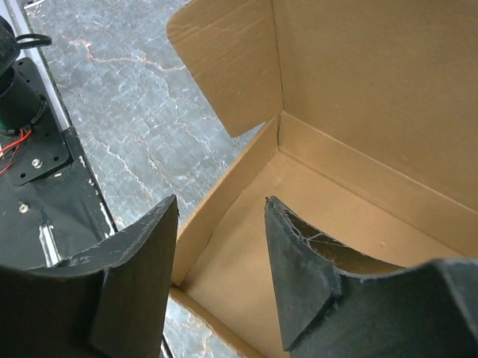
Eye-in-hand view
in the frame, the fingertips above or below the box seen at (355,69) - below
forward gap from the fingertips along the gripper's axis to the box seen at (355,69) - 0.07 m
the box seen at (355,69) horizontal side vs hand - right
